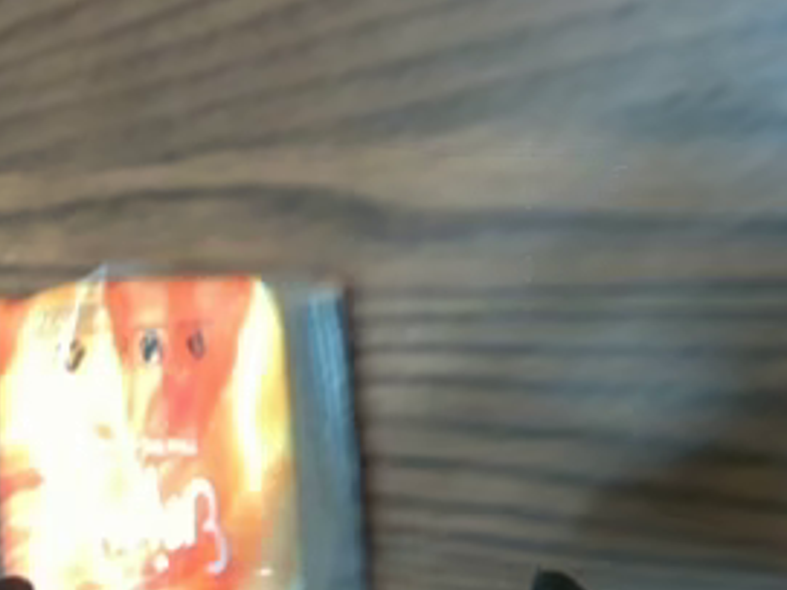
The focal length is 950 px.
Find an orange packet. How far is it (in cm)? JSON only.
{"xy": [175, 390], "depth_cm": 12.9}
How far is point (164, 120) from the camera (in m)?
0.160
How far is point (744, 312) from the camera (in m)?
0.120
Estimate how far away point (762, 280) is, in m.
0.119
